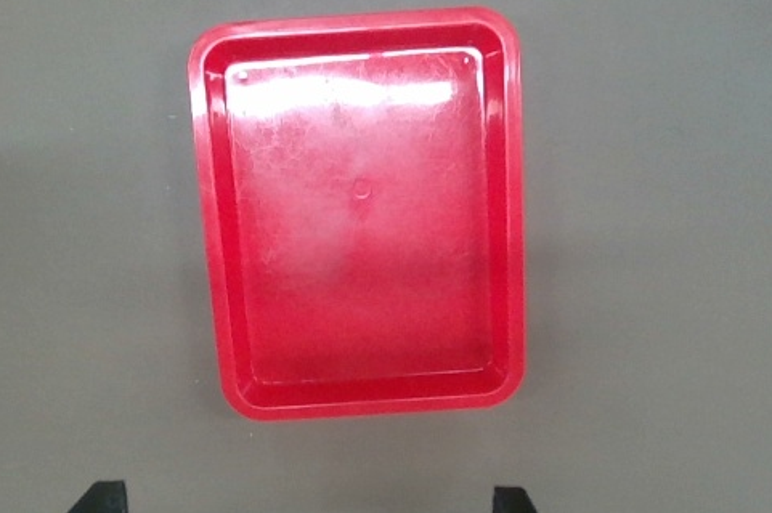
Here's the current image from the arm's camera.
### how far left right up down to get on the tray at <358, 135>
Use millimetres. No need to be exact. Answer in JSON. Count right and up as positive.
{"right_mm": 16, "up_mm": 134}

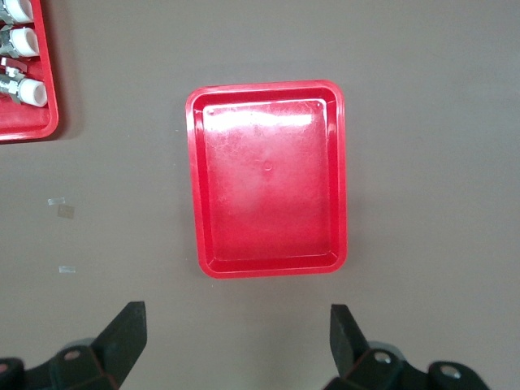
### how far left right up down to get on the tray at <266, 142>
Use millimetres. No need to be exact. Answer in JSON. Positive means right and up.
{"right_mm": 22, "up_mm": 108}

